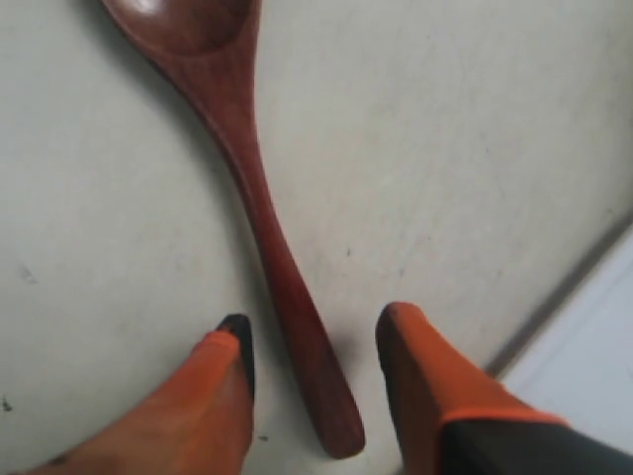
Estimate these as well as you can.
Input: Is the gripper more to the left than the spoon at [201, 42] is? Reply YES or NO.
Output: NO.
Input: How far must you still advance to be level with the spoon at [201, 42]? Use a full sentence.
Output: In the gripper's forward direction, the gap from the tips to the spoon at [201, 42] measures 0.025 meters.
